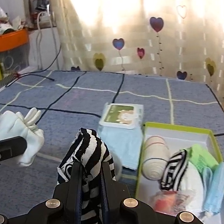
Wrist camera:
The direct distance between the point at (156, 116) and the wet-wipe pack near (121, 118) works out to 164 mm.
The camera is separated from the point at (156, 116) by 460 mm.
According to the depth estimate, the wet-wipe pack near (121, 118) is 328 mm from the camera.
